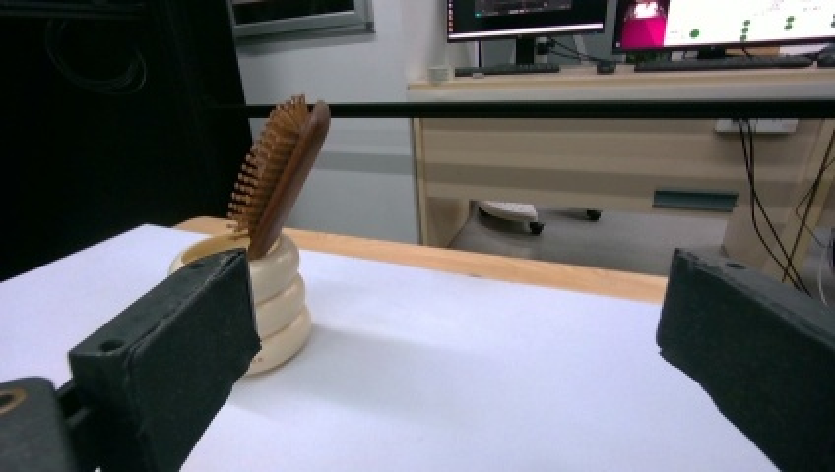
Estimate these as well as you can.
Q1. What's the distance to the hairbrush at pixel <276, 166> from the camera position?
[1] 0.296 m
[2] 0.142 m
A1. 1

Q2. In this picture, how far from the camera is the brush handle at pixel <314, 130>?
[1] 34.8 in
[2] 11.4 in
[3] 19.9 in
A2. 2

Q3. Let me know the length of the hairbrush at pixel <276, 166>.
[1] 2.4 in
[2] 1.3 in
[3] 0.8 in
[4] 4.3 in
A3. 4

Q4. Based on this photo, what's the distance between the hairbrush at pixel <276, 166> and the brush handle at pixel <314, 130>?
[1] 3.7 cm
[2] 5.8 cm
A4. 1

